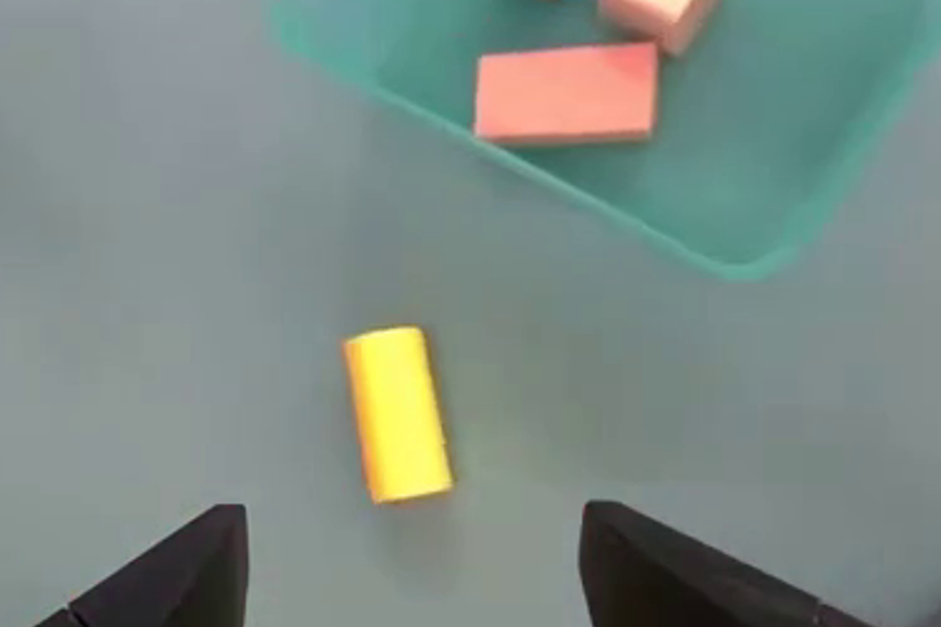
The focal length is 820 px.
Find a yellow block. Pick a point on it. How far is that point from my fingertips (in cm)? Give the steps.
Where the fingertips would meet: at (436, 552), depth ≈ 10.9 cm
Yellow block: at (387, 354), depth ≈ 29.5 cm
Forward = object depth - fingertip depth = 29.5 - 10.9 = 18.6 cm
Right of the fingertips ≈ 0.1 cm
Down from the fingertips ≈ -4.0 cm
Distance = √(forward² + right² + down²) = √(18.6² + 0.1² + (-4.0)²) = 19.0 cm
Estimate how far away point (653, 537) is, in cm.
9.4
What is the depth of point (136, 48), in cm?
37.7
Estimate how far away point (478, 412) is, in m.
0.31
